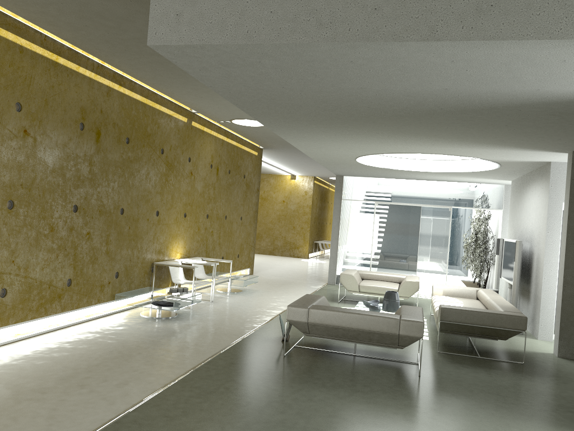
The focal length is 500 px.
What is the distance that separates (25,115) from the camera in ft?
17.0

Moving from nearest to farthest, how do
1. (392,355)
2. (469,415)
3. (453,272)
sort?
(469,415), (392,355), (453,272)

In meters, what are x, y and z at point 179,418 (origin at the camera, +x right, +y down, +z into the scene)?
(-0.79, 1.49, 3.66)

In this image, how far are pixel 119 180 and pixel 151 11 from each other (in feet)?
12.1

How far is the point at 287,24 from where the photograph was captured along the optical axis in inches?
132

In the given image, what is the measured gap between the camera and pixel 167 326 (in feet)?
21.4

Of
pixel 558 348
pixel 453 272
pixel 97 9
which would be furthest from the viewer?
pixel 453 272

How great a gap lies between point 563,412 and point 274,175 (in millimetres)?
16377

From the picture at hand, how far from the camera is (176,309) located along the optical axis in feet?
22.2

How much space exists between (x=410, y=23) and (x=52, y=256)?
4647 millimetres

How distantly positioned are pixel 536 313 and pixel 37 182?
724 centimetres

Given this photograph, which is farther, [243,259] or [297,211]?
[297,211]

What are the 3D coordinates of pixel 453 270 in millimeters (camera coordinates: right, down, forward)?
(5820, 1914, 17406)

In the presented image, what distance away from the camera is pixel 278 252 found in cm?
2005

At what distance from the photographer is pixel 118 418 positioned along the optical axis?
3574mm

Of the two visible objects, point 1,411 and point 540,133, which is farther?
point 540,133

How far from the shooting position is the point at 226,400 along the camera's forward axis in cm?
409

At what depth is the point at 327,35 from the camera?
327 centimetres

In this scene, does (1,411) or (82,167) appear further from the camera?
(82,167)

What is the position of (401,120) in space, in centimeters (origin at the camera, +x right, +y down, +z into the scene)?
(126, -104, 549)

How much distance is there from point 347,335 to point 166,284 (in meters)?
4.04

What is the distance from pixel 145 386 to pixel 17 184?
2532 mm

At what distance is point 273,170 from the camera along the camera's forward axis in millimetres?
18886
